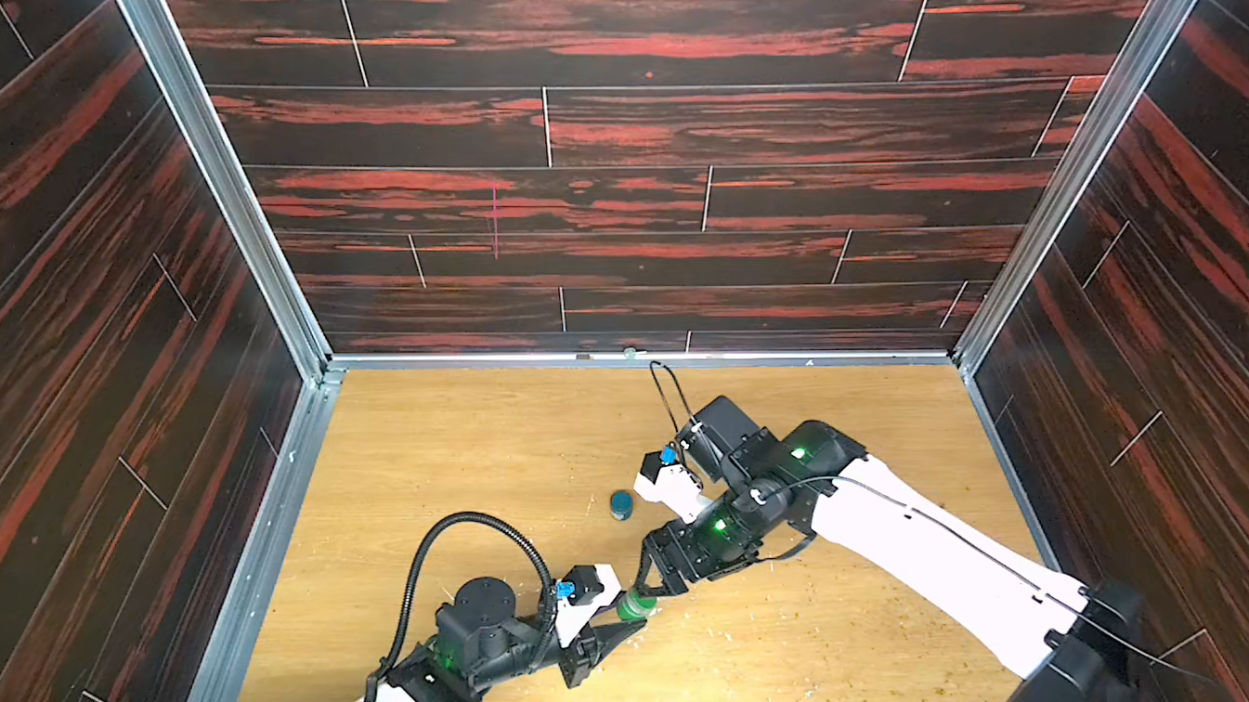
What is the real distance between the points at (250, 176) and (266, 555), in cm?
55.1
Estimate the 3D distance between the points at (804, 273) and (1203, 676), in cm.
72.6
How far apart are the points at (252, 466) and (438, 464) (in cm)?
28.5
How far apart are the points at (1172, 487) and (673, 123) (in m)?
0.756
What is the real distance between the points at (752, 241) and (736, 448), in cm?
54.9
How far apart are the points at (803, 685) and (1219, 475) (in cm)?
51.7
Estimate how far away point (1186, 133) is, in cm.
79.6
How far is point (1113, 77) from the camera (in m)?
0.863
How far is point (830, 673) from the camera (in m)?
0.883
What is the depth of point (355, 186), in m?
0.979
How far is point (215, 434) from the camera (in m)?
0.955
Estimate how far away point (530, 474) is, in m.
1.080
